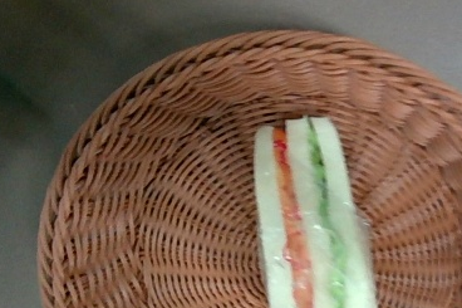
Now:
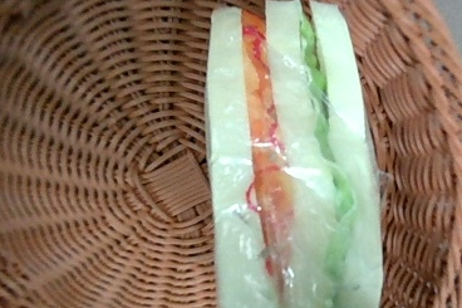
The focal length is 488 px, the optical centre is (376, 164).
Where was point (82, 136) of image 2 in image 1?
[215, 238]
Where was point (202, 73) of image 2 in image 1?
hidden
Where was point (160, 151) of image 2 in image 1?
hidden
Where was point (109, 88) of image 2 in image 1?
[234, 197]
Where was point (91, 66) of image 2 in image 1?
[218, 182]
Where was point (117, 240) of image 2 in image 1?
out of view
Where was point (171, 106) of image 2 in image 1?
hidden
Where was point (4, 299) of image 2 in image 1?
out of view
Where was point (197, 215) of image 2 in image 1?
hidden
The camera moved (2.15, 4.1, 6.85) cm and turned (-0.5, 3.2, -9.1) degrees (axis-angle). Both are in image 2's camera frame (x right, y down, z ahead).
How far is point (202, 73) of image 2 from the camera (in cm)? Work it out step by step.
Same point in image 1: hidden, so can't triangulate
Depth ≈ 24.3 cm
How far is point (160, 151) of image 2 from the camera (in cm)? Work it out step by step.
Same point in image 1: hidden, so can't triangulate
Depth ≈ 25.4 cm
